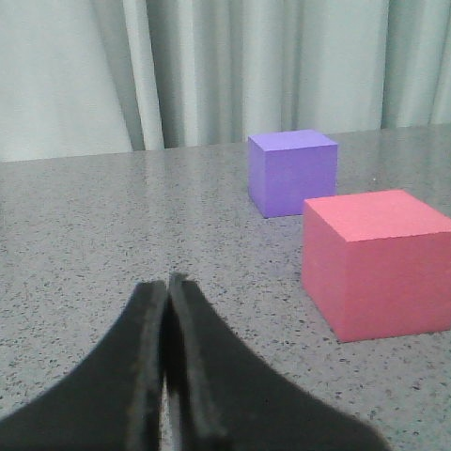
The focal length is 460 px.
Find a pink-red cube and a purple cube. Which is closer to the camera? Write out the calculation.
Pink-red cube: pixel (382, 254), depth ≈ 22.4 cm
Purple cube: pixel (292, 164), depth ≈ 38.0 cm
Comparison: 22.4 < 38.0
Closer: pink-red cube
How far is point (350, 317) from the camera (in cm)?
23.6
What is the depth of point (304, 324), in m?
0.256
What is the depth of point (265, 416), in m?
0.062
